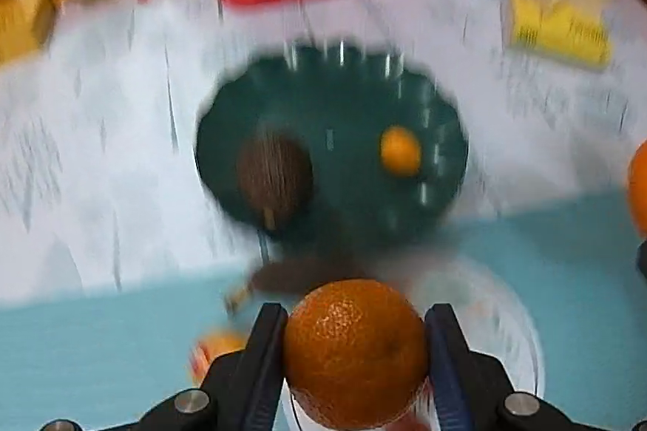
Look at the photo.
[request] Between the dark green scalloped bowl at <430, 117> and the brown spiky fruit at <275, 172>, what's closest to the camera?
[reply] The brown spiky fruit is nearer.
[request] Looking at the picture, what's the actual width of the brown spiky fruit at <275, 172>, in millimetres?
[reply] 60 millimetres, roughly.
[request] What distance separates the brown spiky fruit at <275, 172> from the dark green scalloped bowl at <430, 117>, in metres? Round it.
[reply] Roughly 0.17 metres.
